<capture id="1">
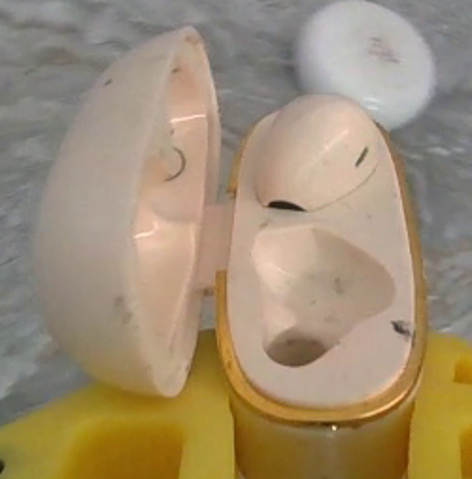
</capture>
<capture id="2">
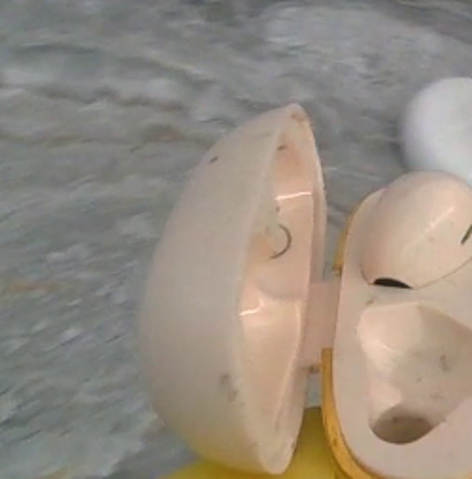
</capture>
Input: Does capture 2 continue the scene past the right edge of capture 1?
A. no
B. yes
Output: A.
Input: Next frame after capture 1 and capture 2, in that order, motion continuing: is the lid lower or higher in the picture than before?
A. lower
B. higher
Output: A.
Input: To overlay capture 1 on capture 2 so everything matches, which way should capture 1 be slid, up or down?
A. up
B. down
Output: B.
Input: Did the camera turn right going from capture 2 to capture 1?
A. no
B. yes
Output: B.
